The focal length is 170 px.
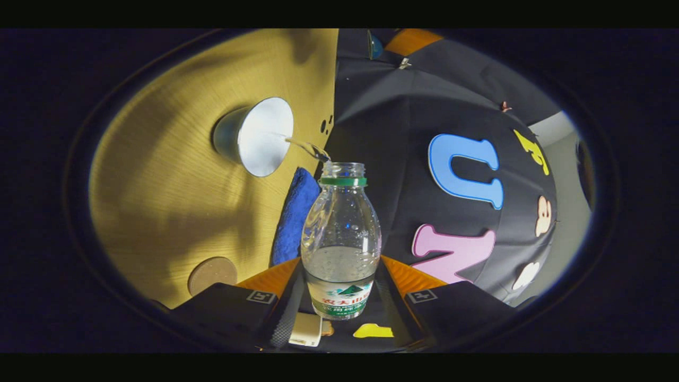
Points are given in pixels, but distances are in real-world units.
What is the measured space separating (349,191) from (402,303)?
3.37 inches

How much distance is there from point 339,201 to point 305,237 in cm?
3.9

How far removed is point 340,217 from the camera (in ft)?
0.37

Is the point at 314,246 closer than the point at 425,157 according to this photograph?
Yes

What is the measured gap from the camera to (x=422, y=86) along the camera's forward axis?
524 millimetres

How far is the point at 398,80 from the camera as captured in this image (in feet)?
1.79

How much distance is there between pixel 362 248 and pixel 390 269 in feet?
0.11

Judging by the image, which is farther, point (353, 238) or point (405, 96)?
point (405, 96)

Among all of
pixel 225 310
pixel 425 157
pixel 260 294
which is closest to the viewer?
pixel 225 310

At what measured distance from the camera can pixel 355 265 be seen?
0.11 m

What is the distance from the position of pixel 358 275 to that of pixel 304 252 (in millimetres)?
44

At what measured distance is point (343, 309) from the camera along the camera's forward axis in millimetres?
123

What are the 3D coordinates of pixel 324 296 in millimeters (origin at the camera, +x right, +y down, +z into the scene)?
(-9, 79, 121)

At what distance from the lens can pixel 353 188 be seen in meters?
0.12

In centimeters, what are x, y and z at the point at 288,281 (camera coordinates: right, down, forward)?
(-3.1, 5.5, 10.2)

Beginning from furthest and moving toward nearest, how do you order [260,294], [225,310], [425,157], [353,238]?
[425,157], [353,238], [260,294], [225,310]

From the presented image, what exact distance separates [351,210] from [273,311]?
83 millimetres

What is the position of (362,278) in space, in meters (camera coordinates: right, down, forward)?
(0.020, 0.058, 0.116)

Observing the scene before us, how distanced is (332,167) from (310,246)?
0.06 metres

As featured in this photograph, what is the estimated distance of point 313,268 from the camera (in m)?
0.12

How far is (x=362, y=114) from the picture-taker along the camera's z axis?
62.9 centimetres

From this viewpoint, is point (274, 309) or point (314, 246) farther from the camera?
point (314, 246)

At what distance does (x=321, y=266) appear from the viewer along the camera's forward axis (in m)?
0.11
